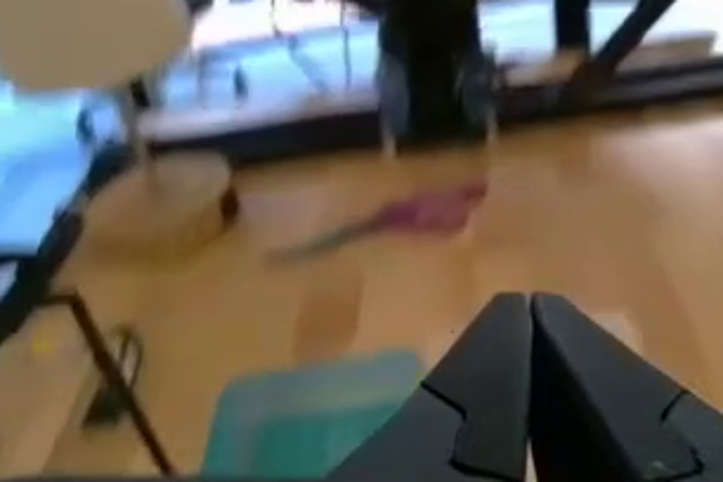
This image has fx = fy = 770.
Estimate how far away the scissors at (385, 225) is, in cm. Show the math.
True span ≈ 18.1 cm
Edge pixels: (281, 250), (478, 203)
Span in the image = √((478 - 281)² + (250 - 203)²) = 203 px
Depth = focal length × true span / span in the image = 770 × 18.1 / 203 = 68.7 cm
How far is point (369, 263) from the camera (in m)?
0.64
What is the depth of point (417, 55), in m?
0.74
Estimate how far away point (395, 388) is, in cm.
51.4
